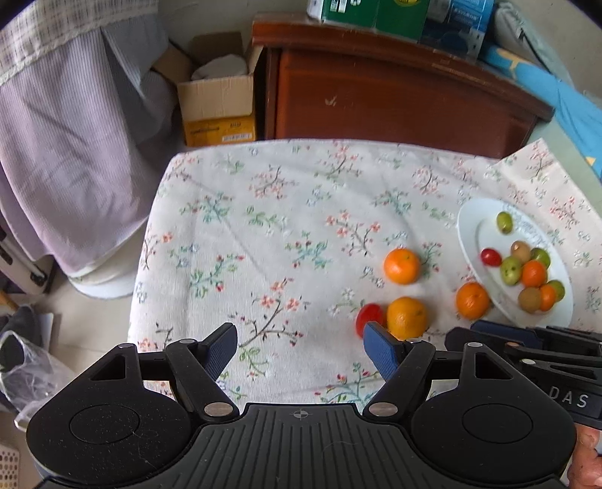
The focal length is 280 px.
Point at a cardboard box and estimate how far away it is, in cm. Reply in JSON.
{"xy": [218, 114], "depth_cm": 40.4}
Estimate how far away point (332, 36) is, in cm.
22.1
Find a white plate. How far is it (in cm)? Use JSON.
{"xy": [479, 233], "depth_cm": 28.7}
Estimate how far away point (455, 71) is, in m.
0.25
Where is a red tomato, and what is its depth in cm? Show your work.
Pixel: (368, 313)
Endpoints: (355, 326), (383, 311)
Apparent size = √((383 - 355)² + (326 - 311)²) = 32 px
Actual size ≈ 2.4 cm
Depth = focal length · actual size / apparent size = 280 · 2.4 / 32 = 21.0 cm
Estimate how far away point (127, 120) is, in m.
0.32
